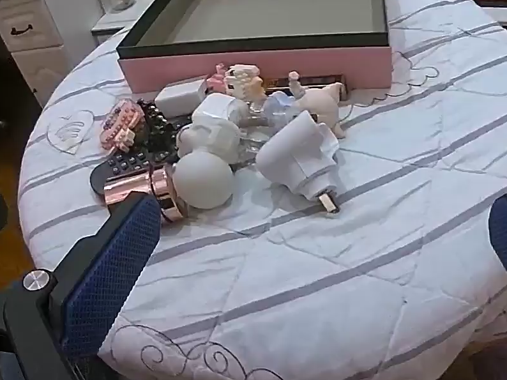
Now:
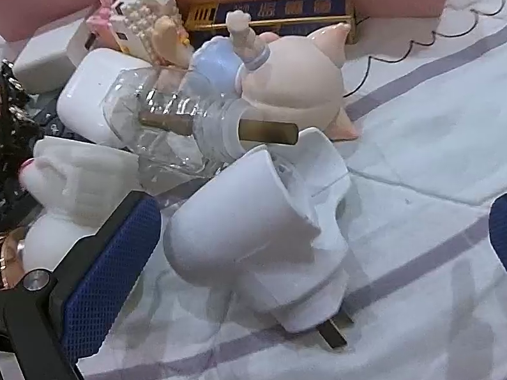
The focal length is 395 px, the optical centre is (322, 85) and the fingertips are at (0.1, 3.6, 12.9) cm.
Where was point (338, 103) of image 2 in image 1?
[335, 117]
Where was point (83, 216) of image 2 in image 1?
[216, 149]
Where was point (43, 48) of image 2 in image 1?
[177, 91]
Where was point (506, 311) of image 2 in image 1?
[417, 206]
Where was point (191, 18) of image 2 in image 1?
[264, 84]
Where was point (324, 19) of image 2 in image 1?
[330, 85]
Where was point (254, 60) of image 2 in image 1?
[298, 94]
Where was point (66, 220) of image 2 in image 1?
[206, 151]
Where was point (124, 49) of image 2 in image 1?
[230, 94]
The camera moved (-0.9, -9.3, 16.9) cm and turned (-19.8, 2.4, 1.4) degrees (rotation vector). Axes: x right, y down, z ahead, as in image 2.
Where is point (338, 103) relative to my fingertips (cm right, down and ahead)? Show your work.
Same point in image 1: (335, 117)
Lens distortion: small
With the camera's turn undone = (335, 117) rotated by (19.8, -2.4, -1.4) degrees = (318, -22)
Disparity in y = -22 - 103 = -125 px
Pixels from centre = -22 - 85 = -107 px
Depth = (focal length * move down - pixels from centre * move ahead) / disparity = (395 * (-9.3) - (-107) * 16.9) / (-125) = (-3673.5 - (-1808.3)) / (-125) = -1865.2 / (-125) = 14.9 cm
Right of the camera = (x - centre x) * depth / focal length = (338 - 322) * 14.9 / 395 = 0.6 cm
Down from the camera = (y - centre y) * depth / focal length = (103 - 85) * 14.9 / 395 = 0.7 cm
From the fingertips = (right, down, depth) - fingertips = (0.6, 0.7, 14.9) - (0.1, 3.6, 12.9) = (0.5, -2.9, 2.0) cm
Would closing now pinch that exact spot? no
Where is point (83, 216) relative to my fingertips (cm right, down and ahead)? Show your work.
Same point in image 1: (216, 149)
Lens distortion: too large to triangulate
Depth: about 11.1 cm
Right of the camera: about -8.1 cm
Down from the camera: about 4.4 cm
From the fingertips = (right, down, depth) - fingertips = (-8.1, 4.4, 11.1) - (0.1, 3.6, 12.9) = (-8.2, 0.8, -1.8) cm
Would closing now pinch that exact spot? no
